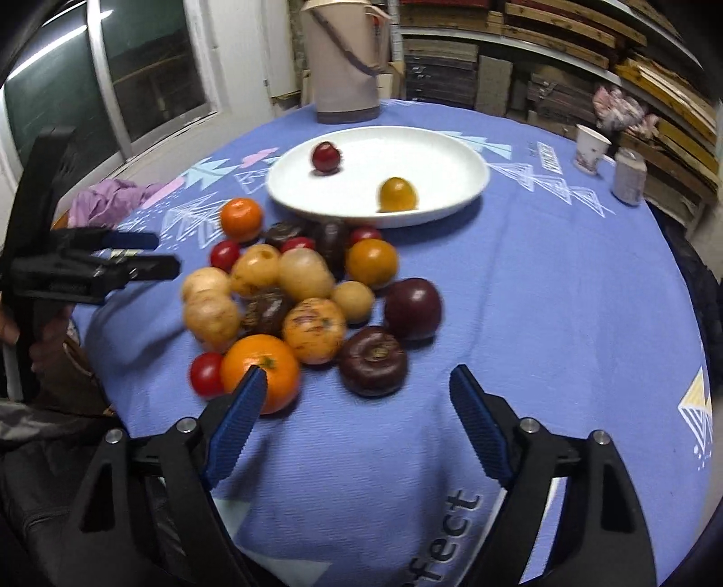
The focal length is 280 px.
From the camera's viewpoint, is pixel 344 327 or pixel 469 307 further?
pixel 469 307

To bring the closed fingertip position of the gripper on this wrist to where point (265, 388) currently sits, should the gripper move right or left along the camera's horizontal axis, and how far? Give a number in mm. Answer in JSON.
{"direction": "left", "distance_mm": 40}

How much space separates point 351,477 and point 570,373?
16.0 centimetres

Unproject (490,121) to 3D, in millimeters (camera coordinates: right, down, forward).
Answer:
(320, -422, 512)

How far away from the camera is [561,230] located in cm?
24.5

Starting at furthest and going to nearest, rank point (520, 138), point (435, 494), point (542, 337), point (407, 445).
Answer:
point (520, 138)
point (542, 337)
point (407, 445)
point (435, 494)

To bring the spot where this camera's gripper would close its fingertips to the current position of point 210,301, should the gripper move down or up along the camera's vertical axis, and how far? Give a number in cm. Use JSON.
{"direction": "up", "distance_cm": 3.4}

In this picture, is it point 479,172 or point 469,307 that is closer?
point 469,307

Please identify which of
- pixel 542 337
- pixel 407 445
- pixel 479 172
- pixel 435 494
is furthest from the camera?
pixel 479 172

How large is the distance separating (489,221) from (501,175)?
0.438 ft

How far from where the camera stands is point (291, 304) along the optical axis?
0.577 ft

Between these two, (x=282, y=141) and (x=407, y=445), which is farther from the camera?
(x=282, y=141)

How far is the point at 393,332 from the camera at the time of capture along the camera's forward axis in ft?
0.557

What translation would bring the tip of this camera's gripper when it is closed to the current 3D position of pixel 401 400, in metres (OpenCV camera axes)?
(0.025, 0.024, 0.024)

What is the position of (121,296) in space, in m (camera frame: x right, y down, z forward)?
(-0.271, -0.001, 0.234)

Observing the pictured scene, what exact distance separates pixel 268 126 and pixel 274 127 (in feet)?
0.092

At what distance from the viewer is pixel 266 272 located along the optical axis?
0.616 ft

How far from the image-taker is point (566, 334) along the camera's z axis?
0.546ft

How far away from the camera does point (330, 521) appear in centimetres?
10.8

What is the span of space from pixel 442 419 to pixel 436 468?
0.029 meters

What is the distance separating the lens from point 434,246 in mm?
237

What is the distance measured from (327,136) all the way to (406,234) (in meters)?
0.231

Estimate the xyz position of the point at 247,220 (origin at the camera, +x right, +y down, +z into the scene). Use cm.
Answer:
(-10.4, -7.3, 24.3)

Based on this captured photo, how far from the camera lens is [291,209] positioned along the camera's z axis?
0.789 ft

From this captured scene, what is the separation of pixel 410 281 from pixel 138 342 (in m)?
0.236

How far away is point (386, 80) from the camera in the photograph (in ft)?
3.649

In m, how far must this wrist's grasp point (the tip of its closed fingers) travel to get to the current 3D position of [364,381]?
0.021
